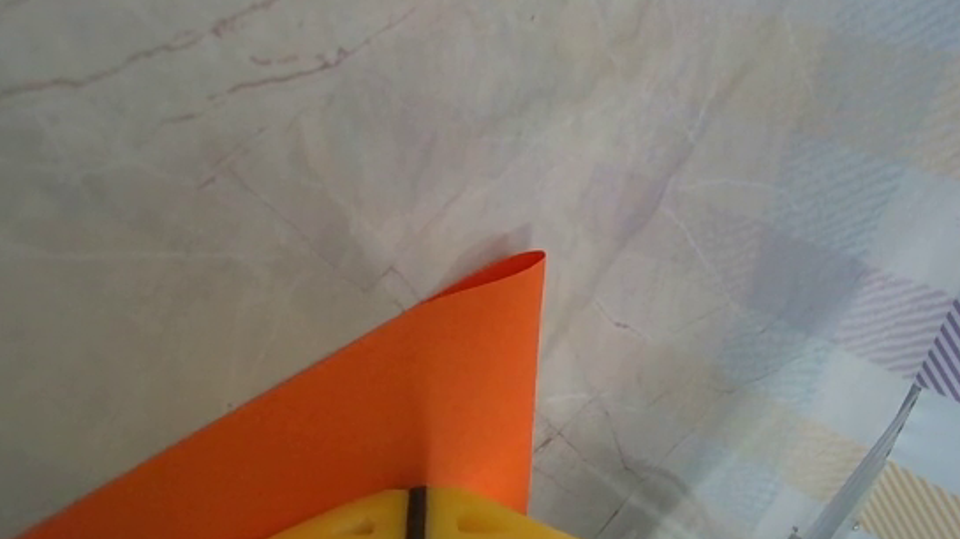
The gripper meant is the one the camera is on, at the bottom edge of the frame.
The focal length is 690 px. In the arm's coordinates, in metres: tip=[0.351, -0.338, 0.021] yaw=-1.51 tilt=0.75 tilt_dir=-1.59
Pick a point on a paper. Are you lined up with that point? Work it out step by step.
Paper: at (384, 404)
Going straight down, the gripper lands at: (403, 516)
Offset right in the picture ~ -0.006 m
Offset up in the picture ~ 0.024 m
Picture right, in the arm's axes = (cos(yaw), sin(yaw)) = (cos(-1.51), sin(-1.51)) = (0.061, -0.998)
Picture up, in the arm's axes = (-sin(yaw), cos(yaw)) = (0.998, 0.061)
Move = offset right * picture right + offset up * picture up = -0.006 * (0.061, -0.998) + 0.024 * (0.998, 0.061) = (0.024, 0.007) m
Target = tip + move = (0.351, -0.338) + (0.024, 0.007) = (0.375, -0.331) m
Distance to move = sqrt(0.024**2 + 0.007**2) = 0.025 m
Lined up (within 0.02 m)? 0.025 >= 0.02, so no
